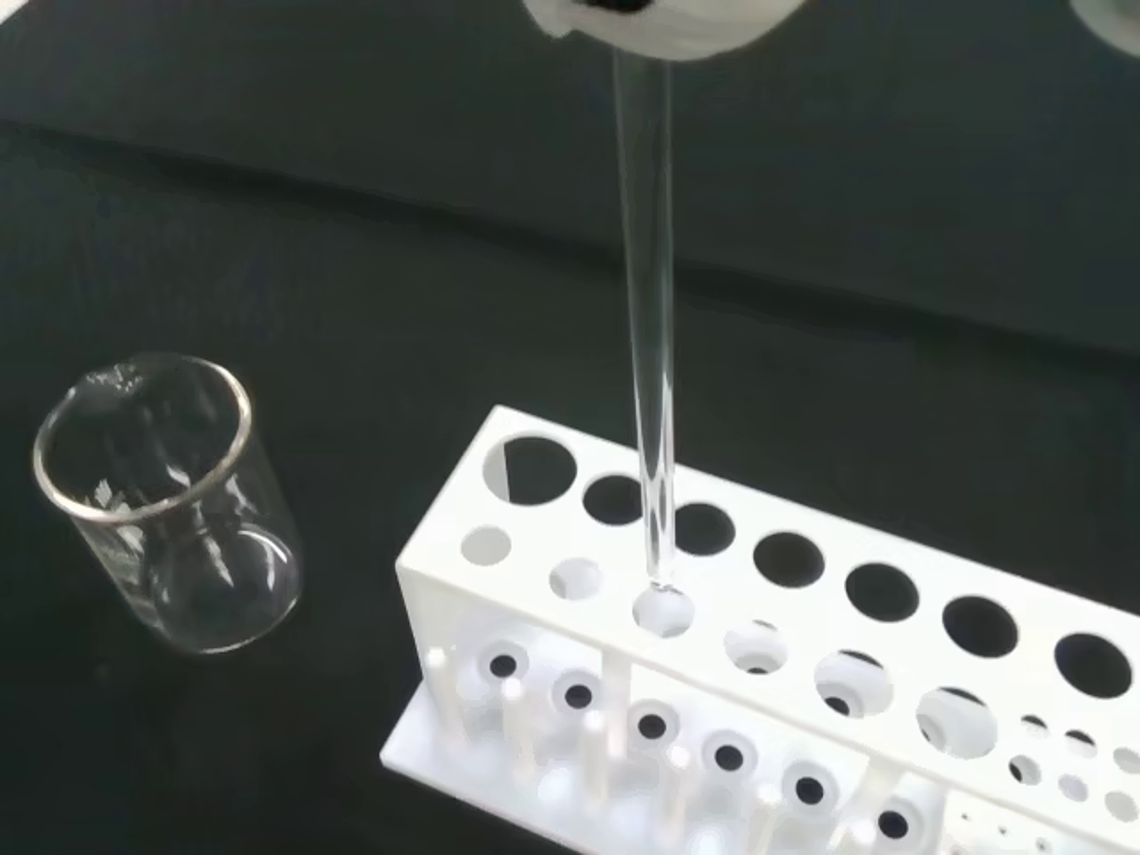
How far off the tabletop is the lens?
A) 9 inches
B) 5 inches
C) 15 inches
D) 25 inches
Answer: C
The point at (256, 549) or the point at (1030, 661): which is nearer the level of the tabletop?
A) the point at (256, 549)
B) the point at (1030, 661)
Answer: A
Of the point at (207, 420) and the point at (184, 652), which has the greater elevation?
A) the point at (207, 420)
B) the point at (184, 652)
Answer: A
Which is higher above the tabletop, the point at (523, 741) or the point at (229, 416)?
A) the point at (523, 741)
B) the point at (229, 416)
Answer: B
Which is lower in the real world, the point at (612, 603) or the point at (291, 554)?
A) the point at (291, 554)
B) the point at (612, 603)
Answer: A
